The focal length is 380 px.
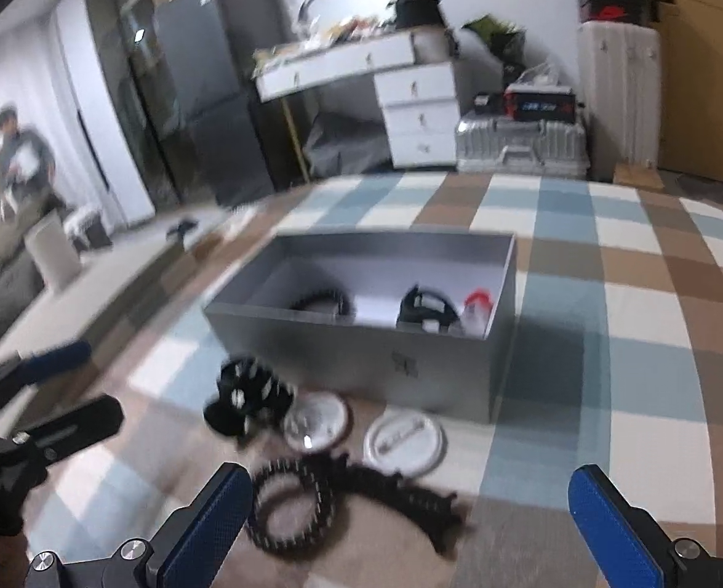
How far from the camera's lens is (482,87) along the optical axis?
164.7 cm

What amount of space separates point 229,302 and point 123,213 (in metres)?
3.295

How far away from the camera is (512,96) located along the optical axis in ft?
3.632

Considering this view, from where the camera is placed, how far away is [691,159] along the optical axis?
1.330 metres

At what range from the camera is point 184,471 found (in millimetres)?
208

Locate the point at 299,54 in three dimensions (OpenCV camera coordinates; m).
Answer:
(-0.323, -1.127, 1.503)

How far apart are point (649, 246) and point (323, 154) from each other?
1.770 meters

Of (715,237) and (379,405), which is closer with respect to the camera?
(379,405)

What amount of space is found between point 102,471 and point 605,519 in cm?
32.0

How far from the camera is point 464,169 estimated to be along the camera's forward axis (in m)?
1.329

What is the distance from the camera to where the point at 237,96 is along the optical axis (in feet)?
5.638

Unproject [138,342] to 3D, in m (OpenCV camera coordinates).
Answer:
(-0.242, 0.041, 0.357)

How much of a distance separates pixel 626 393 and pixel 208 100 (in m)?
2.211

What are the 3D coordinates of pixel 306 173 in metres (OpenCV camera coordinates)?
(-0.307, -0.660, 1.984)

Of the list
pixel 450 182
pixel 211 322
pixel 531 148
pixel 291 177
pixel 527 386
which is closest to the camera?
pixel 527 386

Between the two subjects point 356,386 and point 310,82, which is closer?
point 356,386

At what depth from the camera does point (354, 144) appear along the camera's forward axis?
181.9cm

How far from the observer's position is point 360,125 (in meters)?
1.998

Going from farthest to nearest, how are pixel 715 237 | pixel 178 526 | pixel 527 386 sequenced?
pixel 715 237, pixel 527 386, pixel 178 526

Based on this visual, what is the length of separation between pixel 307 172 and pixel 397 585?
2041 millimetres

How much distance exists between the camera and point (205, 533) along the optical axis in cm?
7.4

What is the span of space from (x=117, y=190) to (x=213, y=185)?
1252 millimetres

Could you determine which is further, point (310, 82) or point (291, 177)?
point (291, 177)
